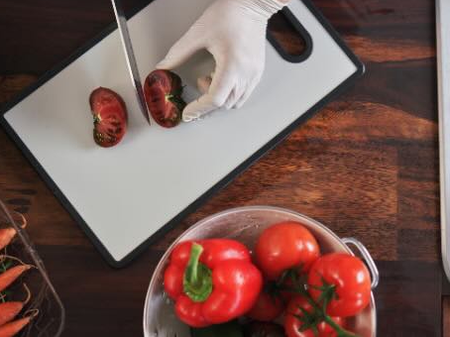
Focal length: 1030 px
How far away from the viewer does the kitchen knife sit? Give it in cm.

Roughly 114.7 cm.

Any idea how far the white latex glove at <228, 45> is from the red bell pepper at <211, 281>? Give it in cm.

Roughly 28.5 cm.

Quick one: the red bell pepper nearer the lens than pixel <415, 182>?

Yes.

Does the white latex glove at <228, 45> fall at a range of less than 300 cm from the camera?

Yes.

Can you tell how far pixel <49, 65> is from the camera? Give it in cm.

Roughly 117.1 cm.

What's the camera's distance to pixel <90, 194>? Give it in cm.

Roughly 114.7 cm.

